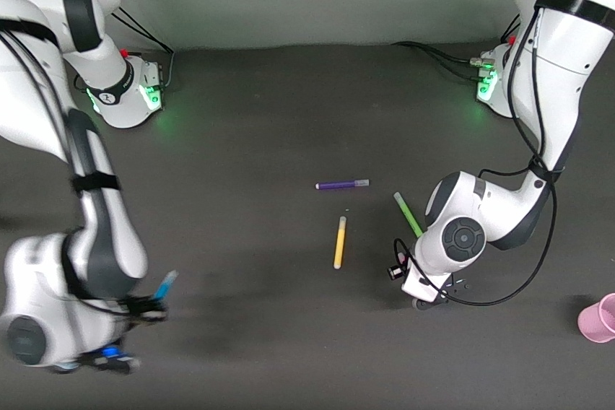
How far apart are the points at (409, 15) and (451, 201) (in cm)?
73.8
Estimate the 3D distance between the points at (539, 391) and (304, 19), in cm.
108.0
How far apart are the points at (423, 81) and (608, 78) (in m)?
0.490
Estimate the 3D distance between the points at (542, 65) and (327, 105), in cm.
69.7
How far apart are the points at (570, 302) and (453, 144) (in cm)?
47.1
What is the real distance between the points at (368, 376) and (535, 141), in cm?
73.8
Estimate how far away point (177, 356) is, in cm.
104.8
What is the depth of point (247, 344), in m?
1.052
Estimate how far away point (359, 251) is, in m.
1.115
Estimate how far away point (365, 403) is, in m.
0.998
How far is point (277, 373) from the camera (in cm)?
102.8
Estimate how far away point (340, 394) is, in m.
1.005
